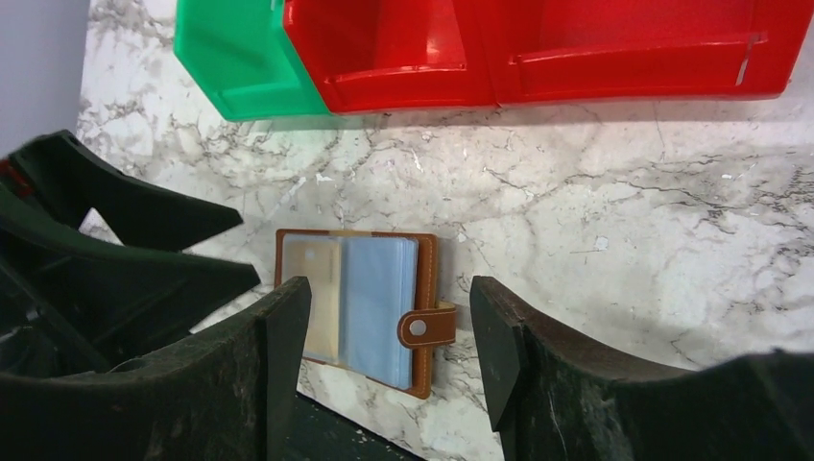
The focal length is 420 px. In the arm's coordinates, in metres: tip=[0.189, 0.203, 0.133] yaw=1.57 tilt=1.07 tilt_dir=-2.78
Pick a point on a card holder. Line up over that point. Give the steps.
Card holder: at (380, 324)
Going straight down, the gripper lands at: (506, 276)
Gap right in the image ≈ -0.081 m
Gap up in the image ≈ -0.031 m
Image right, in the arm's axes = (cos(yaw), sin(yaw)) = (cos(1.57), sin(1.57)) = (0.001, 1.000)
Image up, in the arm's axes = (-sin(yaw), cos(yaw)) = (-1.000, 0.001)
Move = gap right × image right + gap up × image up = -0.081 × (0.001, 1.000) + (-0.031) × (-1.000, 0.001) = (0.031, -0.081) m
Target = tip + move = (0.189, 0.203) + (0.031, -0.081) = (0.220, 0.122) m
Length of the move = √(0.031² + (-0.081)²) = 0.087 m
Lined up to begin with (within 0.02 m)? 0.087 ≥ 0.02, so no
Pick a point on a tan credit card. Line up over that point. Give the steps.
Tan credit card: at (312, 258)
Going straight down, the gripper lands at: (506, 276)
Gap right in the image ≈ -0.148 m
Gap up in the image ≈ 0.014 m
Image right, in the arm's axes = (cos(yaw), sin(yaw)) = (cos(1.57), sin(1.57)) = (0.001, 1.000)
Image up, in the arm's axes = (-sin(yaw), cos(yaw)) = (-1.000, 0.001)
Move = gap right × image right + gap up × image up = -0.148 × (0.001, 1.000) + 0.014 × (-1.000, 0.001) = (-0.014, -0.148) m
Target = tip + move = (0.189, 0.203) + (-0.014, -0.148) = (0.175, 0.055) m
Length of the move = √((-0.014)² + (-0.148)²) = 0.149 m
Lined up to begin with (within 0.02 m)? 0.149 ≥ 0.02, so no
